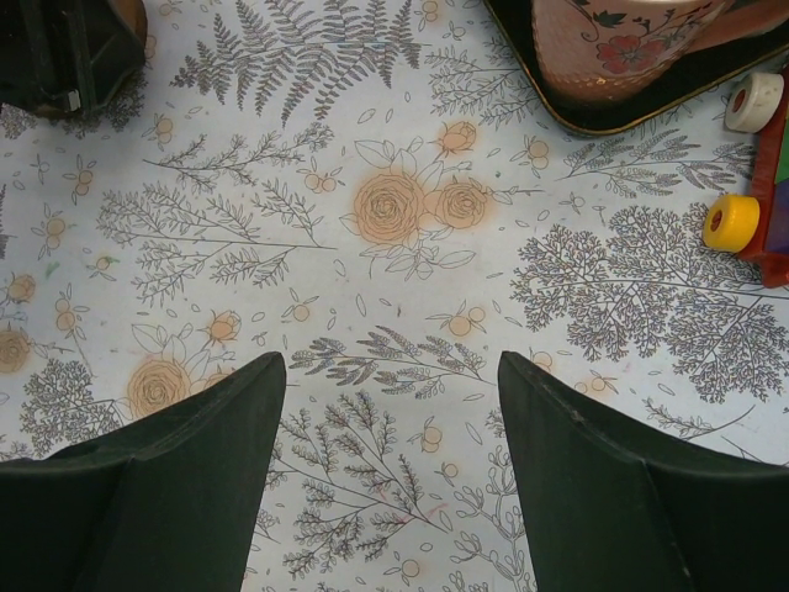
Which of the pink cup seen at x=617, y=43 or the yellow wheel seen at x=732, y=222 would a wiper moving upward from the image's bottom border reach sooner? Format: JSON
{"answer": "the yellow wheel"}

If fog creeps into the image from the top edge, which of the yellow wheel seen at x=732, y=222 or the pink cup seen at x=617, y=43 is swallowed first? Format: JSON
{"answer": "the pink cup"}

Moving the yellow wheel seen at x=732, y=222 the greatest distance sideways to touch a side border, which border, right or left, would it touch? Format: JSON
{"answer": "left"}

